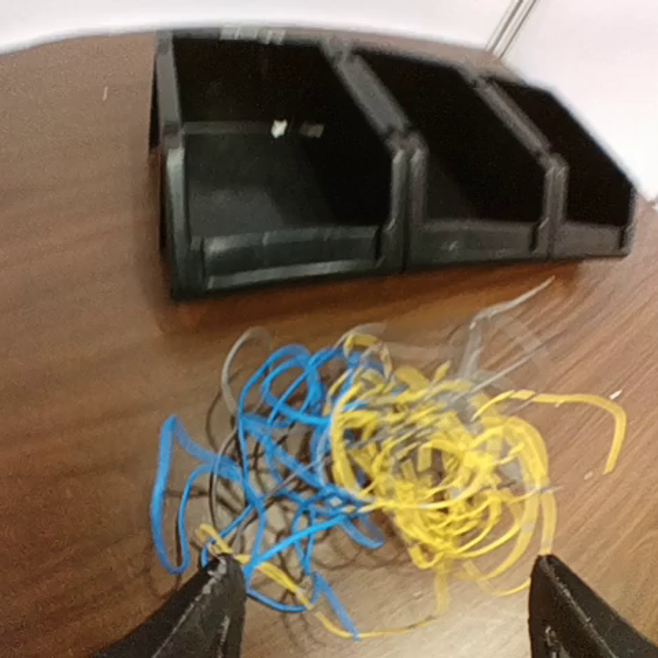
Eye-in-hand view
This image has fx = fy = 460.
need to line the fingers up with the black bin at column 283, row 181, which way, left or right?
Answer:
left
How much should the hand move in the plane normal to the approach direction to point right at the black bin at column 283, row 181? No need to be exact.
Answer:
0.07 metres to the left and 0.06 metres up
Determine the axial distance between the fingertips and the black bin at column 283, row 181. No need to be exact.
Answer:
0.24 metres
